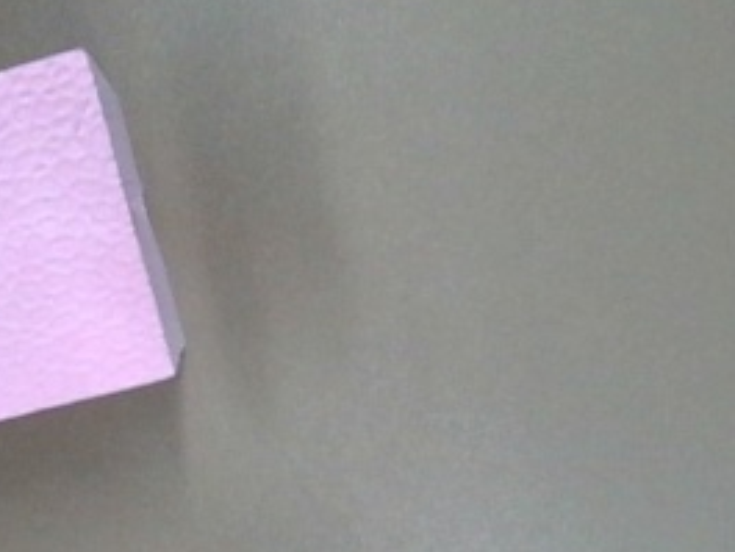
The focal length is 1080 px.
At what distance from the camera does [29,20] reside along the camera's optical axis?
0.245 metres

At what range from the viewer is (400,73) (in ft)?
0.840

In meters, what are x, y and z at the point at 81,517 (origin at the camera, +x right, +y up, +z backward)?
(-0.069, -0.058, -0.251)

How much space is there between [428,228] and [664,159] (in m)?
0.056

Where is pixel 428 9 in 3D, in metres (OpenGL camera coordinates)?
(0.013, 0.059, -0.256)

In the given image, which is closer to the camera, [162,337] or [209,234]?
[162,337]

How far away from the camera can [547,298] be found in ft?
0.863

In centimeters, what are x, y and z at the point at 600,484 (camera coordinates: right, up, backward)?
(5.6, -5.1, -26.7)

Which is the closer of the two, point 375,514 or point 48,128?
point 48,128

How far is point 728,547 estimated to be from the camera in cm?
27.2

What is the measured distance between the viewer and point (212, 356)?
0.832ft

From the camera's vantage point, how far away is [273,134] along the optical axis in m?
0.253

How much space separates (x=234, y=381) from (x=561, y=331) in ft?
0.257

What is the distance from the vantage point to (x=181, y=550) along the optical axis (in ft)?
0.836

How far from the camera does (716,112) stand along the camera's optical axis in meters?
0.266

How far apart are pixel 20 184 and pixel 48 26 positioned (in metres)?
0.072

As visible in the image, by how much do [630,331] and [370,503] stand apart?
74 millimetres

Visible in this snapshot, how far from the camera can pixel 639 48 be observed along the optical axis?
263 millimetres

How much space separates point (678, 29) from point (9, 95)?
0.154m

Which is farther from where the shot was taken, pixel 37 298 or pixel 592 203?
pixel 592 203

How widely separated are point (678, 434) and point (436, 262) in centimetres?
7.2
